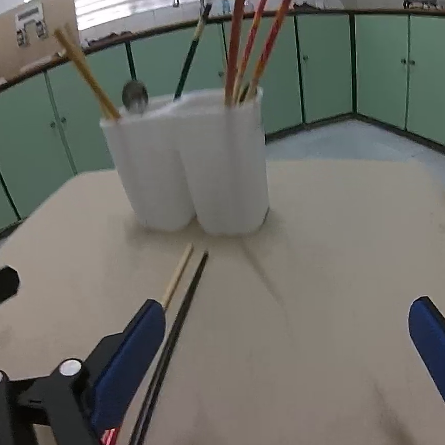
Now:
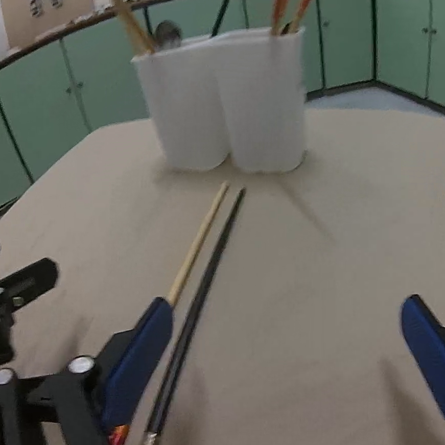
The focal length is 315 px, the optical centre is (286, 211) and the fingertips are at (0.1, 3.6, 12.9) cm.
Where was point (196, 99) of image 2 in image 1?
[160, 165]
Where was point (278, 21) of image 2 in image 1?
[233, 90]
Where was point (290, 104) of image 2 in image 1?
[249, 170]
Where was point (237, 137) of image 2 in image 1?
[200, 201]
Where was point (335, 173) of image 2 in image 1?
[296, 235]
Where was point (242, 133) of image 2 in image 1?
[204, 198]
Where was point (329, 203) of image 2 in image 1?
[287, 268]
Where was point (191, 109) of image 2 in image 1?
[156, 174]
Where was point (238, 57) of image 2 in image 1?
[197, 127]
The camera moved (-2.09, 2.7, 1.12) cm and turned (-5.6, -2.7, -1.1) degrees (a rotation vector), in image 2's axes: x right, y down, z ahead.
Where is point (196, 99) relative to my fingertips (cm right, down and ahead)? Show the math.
In image 1: (160, 165)
Lens distortion: too large to triangulate
Estimated depth ≈ 24.9 cm
Right of the camera ≈ -7.7 cm
Down from the camera ≈ -9.6 cm
From the fingertips = (right, down, depth) - fingertips = (-7.7, -9.6, 24.9) - (0.1, 3.6, 12.9) = (-7.8, -13.2, 12.0) cm
Between the fingers? no
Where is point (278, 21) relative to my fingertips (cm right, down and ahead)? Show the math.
In image 1: (233, 90)
Lens distortion: too large to triangulate
Estimated depth ≈ 19.1 cm
Right of the camera ≈ -0.6 cm
Down from the camera ≈ -13.3 cm
From the fingertips = (right, down, depth) - fingertips = (-0.6, -13.3, 19.1) - (0.1, 3.6, 12.9) = (-0.7, -16.9, 6.2) cm
Between the fingers? no
